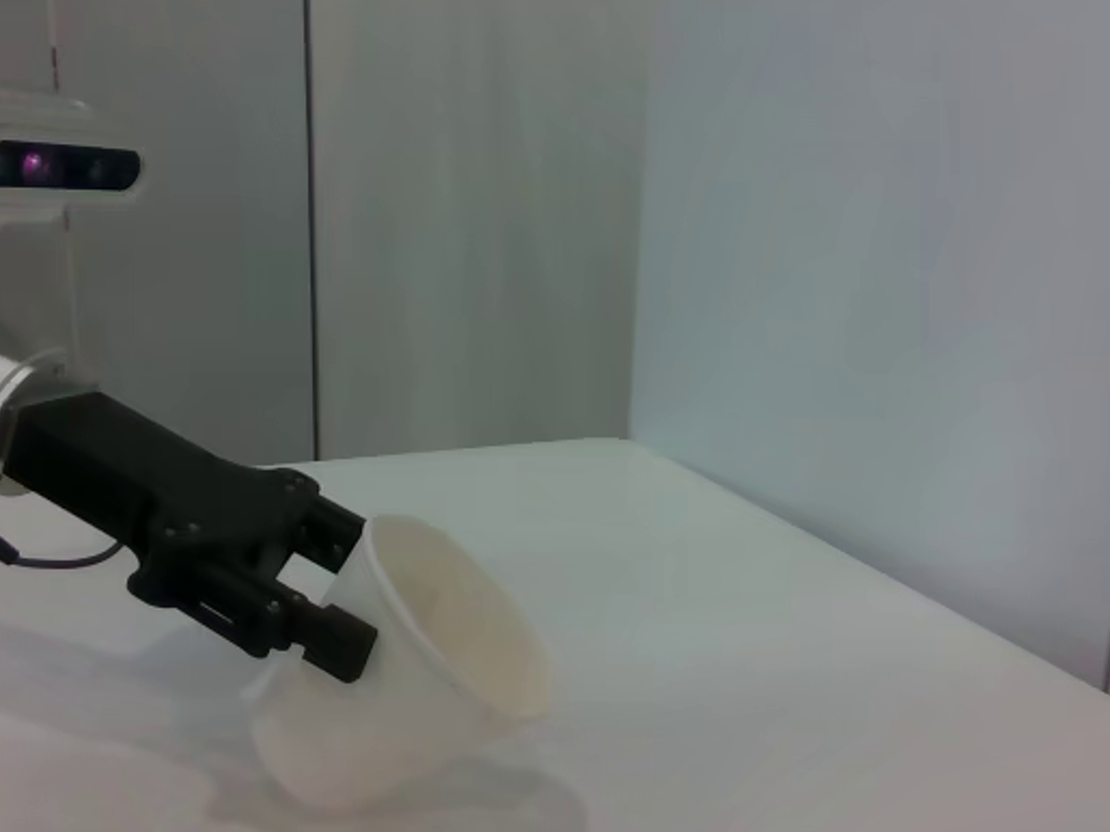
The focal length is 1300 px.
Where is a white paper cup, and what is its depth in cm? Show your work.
Pixel: (315, 723)
Edges: (254, 718), (505, 593)
Span in the image = √((505 − 254)² + (718 − 593)²) = 280 px
Actual span ≈ 10.3 cm
Depth = focal length × actual span / span in the image = 1300 × 10.3 / 280 = 47.8 cm
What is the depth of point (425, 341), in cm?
166.9
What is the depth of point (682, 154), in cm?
87.2
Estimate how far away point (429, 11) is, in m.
1.551
